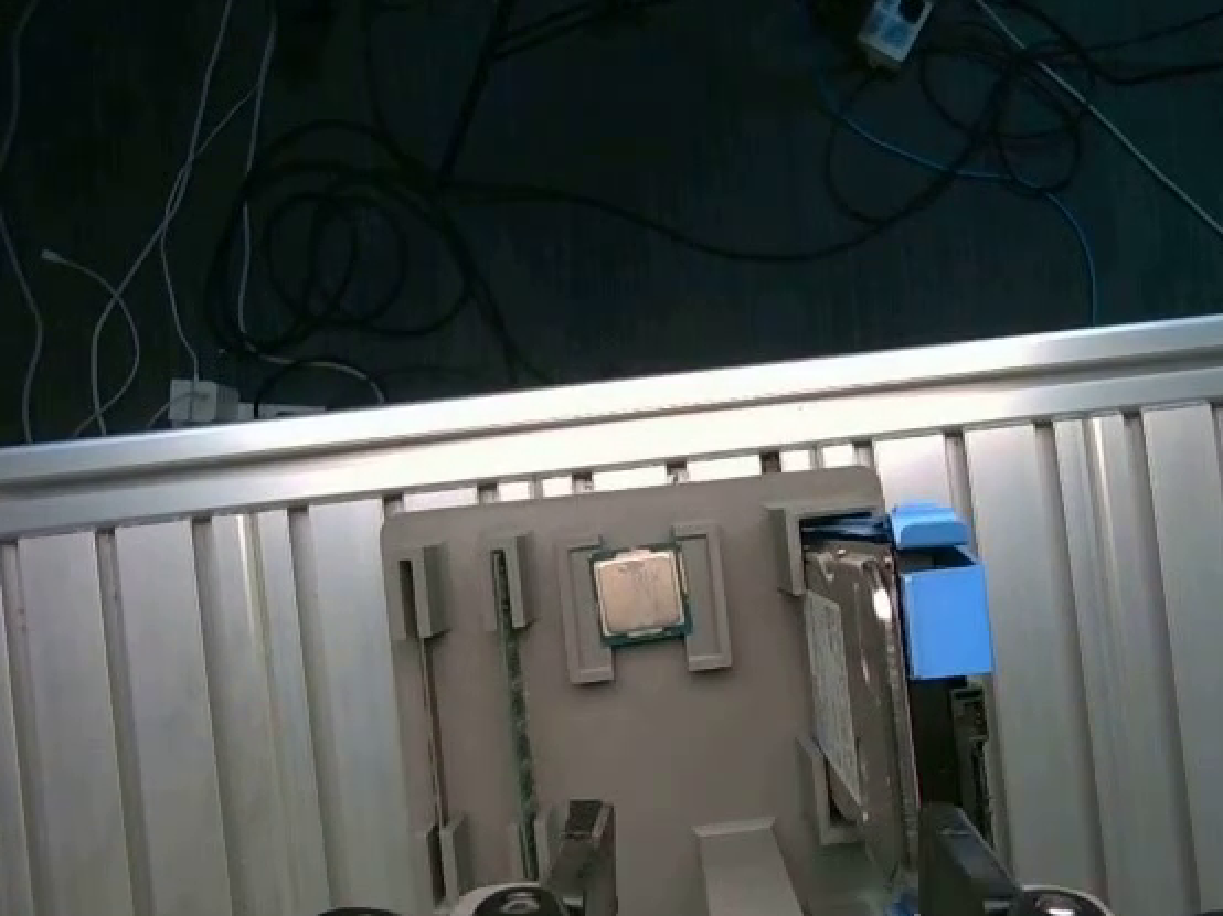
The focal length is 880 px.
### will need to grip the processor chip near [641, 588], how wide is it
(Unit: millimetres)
~34 millimetres

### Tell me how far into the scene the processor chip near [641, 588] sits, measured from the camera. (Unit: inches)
~13.7 inches

